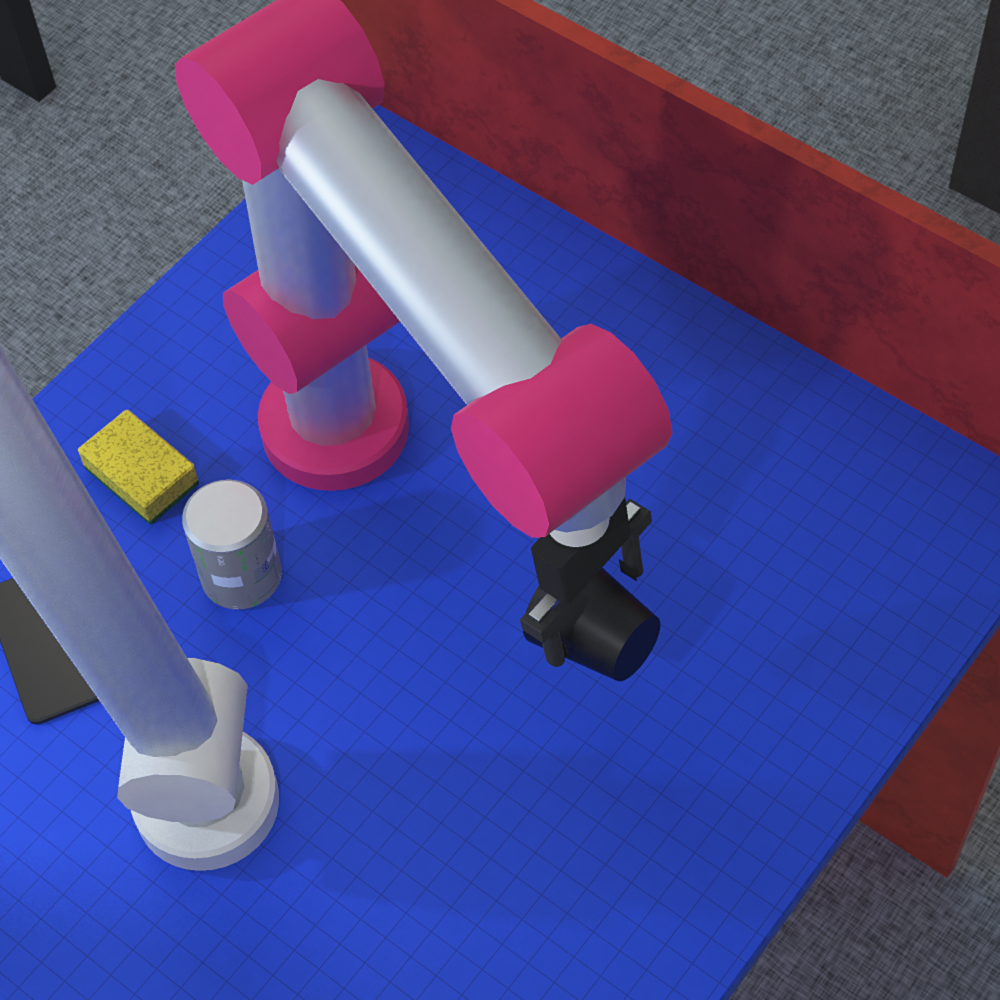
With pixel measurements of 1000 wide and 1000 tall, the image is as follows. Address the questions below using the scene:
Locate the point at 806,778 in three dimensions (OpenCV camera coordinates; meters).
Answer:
(0.261, 0.237, 1.751)

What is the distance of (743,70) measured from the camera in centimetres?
340.2

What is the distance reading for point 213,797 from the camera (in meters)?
1.619

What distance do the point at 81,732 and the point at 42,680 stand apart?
61mm

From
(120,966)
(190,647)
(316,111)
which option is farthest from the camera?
(190,647)

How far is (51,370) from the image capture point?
10.257ft

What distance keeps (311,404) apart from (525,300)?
0.427 metres

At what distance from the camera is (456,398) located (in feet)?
6.473

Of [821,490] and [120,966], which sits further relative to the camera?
[821,490]

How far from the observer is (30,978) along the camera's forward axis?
1.682 m

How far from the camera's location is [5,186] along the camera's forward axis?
3325 mm

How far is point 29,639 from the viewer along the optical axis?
184.0cm

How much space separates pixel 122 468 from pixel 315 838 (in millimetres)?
406

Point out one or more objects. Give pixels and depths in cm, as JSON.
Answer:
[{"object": "can", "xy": [232, 544], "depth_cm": 176.7}, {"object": "cup", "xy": [605, 628], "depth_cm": 164.7}]

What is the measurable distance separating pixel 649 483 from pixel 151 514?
46.2cm

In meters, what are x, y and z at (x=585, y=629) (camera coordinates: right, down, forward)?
(0.069, 0.104, 1.653)

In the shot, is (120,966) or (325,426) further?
(325,426)

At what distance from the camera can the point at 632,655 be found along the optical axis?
166.8 centimetres
